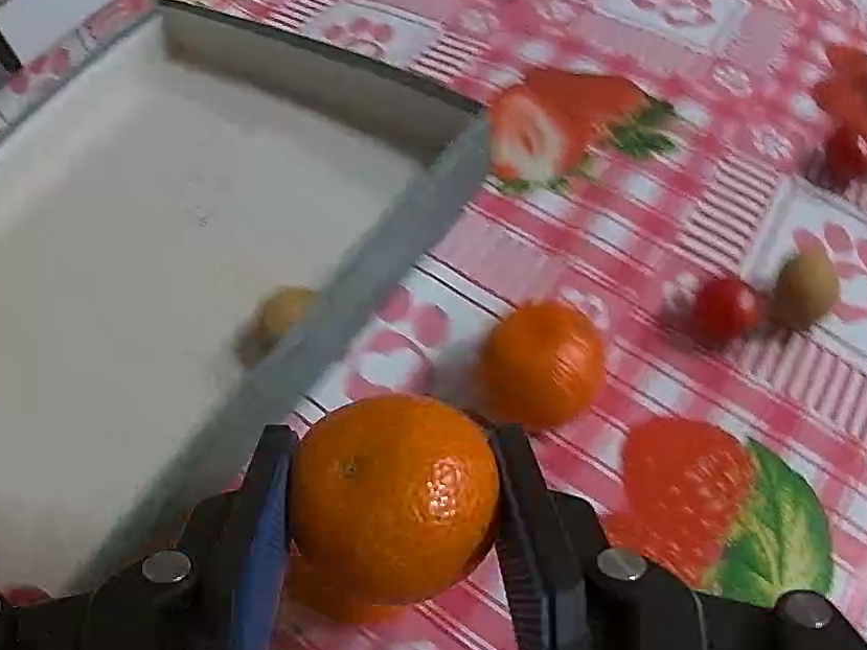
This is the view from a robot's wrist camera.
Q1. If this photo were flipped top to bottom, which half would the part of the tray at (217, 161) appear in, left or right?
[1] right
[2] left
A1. [2] left

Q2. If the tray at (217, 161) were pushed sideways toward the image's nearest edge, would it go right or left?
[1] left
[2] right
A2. [1] left

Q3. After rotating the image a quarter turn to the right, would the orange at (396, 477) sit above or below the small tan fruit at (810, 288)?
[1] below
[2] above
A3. [2] above

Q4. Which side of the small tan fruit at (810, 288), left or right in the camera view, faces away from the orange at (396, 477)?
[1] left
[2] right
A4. [2] right

